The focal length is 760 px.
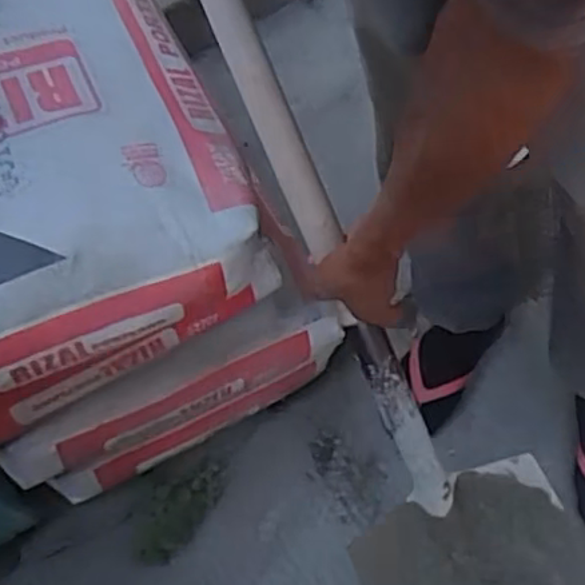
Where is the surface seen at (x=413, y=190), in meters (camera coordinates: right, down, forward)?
(0.073, -0.061, 0.445)

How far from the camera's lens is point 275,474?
1107 mm

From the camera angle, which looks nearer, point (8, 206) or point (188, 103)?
point (8, 206)

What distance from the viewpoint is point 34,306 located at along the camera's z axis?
0.70 m

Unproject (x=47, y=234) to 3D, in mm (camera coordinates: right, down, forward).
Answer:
(-215, -53, 712)

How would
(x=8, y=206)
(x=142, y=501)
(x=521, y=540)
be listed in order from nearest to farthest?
(x=8, y=206) < (x=521, y=540) < (x=142, y=501)

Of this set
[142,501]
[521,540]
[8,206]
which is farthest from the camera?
[142,501]

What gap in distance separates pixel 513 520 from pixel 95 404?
46.9cm

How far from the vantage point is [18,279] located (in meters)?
0.70

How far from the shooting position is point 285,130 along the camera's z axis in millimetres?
655

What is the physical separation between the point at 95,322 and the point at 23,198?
0.425 ft

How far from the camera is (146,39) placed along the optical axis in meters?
0.85

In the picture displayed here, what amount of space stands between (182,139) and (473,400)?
586 millimetres

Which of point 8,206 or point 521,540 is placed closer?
point 8,206

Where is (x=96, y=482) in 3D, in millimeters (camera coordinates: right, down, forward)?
(-245, 242, 1032)

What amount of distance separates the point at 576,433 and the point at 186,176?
0.62m

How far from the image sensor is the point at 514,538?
0.80m

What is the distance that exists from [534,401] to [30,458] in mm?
648

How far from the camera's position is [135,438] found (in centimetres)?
96.0

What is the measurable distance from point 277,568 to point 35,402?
424mm

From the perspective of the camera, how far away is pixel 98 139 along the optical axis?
0.75m

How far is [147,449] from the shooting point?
1.02 m
